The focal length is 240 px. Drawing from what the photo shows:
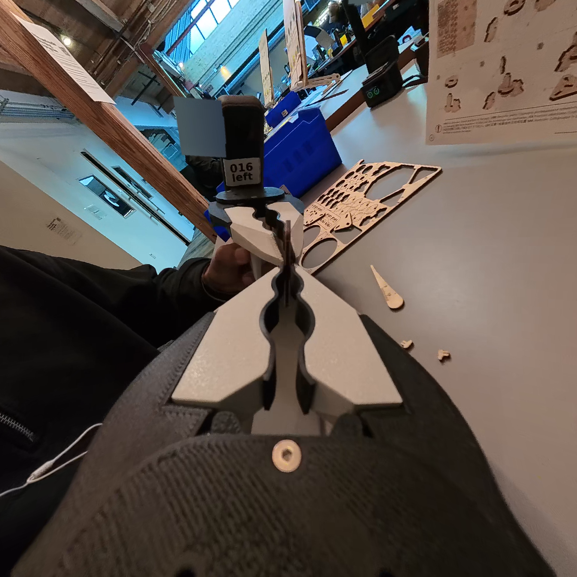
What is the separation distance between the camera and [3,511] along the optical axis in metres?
0.168

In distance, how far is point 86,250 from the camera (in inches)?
138.87

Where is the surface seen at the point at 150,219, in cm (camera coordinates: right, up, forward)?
(-272.0, 135.3, 476.8)

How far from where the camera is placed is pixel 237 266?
26.9 cm

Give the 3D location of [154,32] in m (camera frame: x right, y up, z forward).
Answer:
(-2.464, 4.721, 4.455)

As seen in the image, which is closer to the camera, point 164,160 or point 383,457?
point 383,457

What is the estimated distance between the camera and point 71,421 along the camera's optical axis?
0.237m

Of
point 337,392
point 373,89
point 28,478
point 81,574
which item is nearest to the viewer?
point 81,574

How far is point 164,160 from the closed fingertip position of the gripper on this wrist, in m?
2.023

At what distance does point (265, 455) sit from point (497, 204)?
24.1cm

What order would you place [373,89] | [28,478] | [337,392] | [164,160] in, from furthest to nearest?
1. [164,160]
2. [373,89]
3. [28,478]
4. [337,392]

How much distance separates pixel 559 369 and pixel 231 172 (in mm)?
287

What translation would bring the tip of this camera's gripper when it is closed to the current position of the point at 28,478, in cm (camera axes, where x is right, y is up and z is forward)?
(-20.3, -16.3, 3.6)

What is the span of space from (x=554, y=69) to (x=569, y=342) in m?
0.197

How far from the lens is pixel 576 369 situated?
10.9 centimetres

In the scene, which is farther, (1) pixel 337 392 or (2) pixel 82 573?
(1) pixel 337 392

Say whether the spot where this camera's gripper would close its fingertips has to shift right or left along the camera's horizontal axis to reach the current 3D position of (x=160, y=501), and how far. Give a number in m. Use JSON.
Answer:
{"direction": "left", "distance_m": 0.023}

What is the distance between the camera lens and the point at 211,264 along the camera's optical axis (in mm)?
287

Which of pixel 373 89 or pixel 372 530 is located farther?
pixel 373 89

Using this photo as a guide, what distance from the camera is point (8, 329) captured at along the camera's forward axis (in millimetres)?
251

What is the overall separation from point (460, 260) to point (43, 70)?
7.367 ft

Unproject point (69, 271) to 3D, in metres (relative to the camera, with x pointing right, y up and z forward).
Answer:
(-0.311, 0.024, 0.344)

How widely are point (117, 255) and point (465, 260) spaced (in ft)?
14.605

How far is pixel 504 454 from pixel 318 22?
5.695 metres

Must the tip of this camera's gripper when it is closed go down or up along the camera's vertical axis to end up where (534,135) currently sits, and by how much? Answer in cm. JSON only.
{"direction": "up", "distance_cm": 11.0}

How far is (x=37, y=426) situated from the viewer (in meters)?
0.218

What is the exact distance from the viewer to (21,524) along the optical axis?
6.60 inches
